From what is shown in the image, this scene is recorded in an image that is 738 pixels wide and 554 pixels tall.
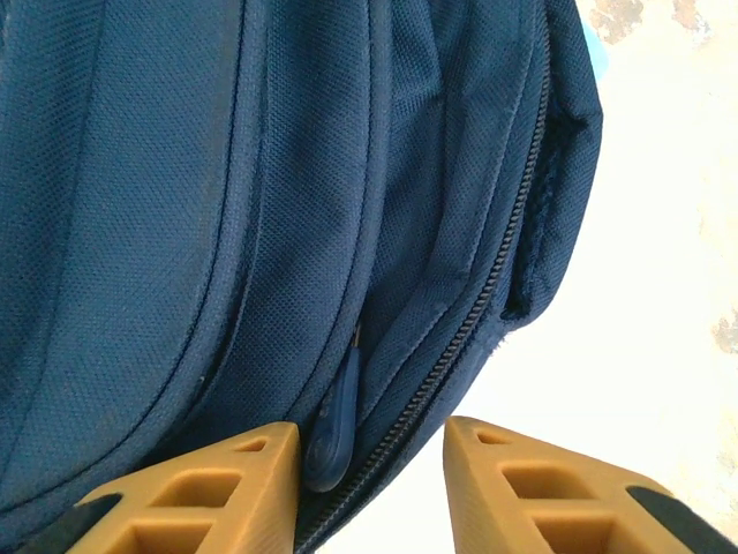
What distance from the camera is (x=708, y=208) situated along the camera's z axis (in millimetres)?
212

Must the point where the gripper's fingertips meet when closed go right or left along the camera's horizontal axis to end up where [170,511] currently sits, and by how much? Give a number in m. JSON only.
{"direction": "left", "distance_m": 0.027}

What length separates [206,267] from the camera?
3.21 inches

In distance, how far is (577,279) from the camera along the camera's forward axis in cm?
19.0

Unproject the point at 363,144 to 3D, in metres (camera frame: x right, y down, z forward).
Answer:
(0.000, -0.026, 0.090)

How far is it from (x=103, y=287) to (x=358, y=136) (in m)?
0.056

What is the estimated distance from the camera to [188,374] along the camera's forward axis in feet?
0.263

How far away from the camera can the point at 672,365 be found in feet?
0.624

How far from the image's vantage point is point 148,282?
0.081 metres

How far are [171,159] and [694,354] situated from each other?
21.8 centimetres

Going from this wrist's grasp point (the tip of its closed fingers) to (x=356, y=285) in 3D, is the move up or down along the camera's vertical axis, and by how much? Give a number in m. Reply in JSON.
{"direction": "up", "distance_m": 0.032}

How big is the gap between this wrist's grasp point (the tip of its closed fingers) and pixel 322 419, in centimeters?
1.2

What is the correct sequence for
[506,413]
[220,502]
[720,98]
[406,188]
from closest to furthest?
1. [220,502]
2. [406,188]
3. [506,413]
4. [720,98]

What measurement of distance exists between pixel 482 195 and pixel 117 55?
0.078 metres

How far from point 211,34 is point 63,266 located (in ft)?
0.169

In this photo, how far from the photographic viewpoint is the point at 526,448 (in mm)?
75

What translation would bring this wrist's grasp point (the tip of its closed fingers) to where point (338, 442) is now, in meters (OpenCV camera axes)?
(-0.006, -0.002, -0.008)

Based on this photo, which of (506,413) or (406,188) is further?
(506,413)

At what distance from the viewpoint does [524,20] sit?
0.099 metres

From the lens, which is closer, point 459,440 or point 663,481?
point 459,440

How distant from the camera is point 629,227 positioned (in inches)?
7.90

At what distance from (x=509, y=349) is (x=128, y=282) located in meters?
0.141

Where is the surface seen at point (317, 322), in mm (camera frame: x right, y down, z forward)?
(-9, 10, 90)

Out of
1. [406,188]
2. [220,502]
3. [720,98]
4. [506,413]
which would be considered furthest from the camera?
[720,98]

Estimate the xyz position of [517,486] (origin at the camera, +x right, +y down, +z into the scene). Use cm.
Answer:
(2.5, 3.4, 7.2)

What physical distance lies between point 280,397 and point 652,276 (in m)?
0.182

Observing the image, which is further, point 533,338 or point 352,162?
point 533,338
